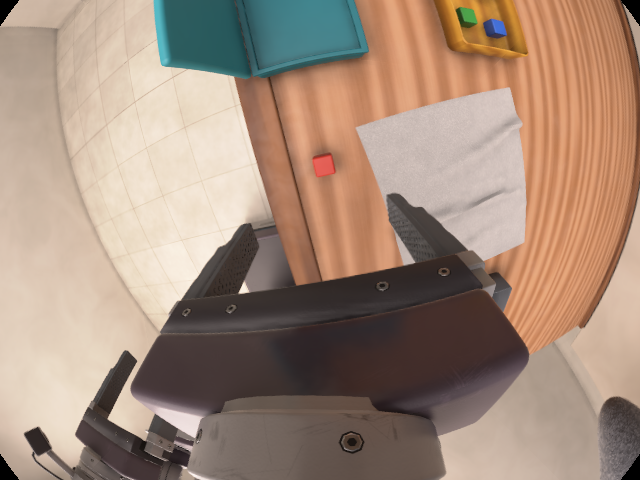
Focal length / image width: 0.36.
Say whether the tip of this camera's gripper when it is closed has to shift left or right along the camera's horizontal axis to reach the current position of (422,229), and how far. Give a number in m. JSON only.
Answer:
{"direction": "right", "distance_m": 0.054}

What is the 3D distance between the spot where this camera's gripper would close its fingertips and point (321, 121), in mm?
188

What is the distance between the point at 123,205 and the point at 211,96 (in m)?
0.947

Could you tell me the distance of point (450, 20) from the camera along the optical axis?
0.593 ft

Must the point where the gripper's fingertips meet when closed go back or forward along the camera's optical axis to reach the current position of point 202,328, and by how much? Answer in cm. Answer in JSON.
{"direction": "back", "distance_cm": 11.9}

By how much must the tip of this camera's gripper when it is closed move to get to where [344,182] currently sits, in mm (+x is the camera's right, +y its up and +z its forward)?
(37, 71, 153)

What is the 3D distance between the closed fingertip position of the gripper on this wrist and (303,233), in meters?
0.188

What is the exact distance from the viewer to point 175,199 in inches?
44.50

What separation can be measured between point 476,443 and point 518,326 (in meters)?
1.406

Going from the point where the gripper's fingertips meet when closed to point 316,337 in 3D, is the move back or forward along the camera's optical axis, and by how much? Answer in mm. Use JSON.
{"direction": "back", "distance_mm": 130}

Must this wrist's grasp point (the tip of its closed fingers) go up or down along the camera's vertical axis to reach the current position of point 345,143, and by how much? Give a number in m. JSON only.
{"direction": "up", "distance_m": 0.123}

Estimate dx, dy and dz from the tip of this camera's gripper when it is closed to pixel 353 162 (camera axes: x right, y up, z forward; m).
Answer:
(0.049, 0.098, 0.138)

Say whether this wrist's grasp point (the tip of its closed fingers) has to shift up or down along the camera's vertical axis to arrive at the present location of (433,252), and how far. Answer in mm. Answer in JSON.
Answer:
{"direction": "down", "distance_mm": 21}

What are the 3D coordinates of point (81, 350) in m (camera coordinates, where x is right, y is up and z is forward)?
(-1.677, -0.777, 0.864)

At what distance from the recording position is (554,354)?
120.6cm

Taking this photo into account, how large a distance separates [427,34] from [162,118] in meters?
1.256

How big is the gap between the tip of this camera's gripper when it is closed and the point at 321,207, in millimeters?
176

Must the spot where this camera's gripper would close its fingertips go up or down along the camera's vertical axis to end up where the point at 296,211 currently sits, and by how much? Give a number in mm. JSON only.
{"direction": "up", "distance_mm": 29}

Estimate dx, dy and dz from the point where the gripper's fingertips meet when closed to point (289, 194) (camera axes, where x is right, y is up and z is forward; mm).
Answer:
(-45, 53, 155)

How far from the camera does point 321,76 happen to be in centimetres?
26.5
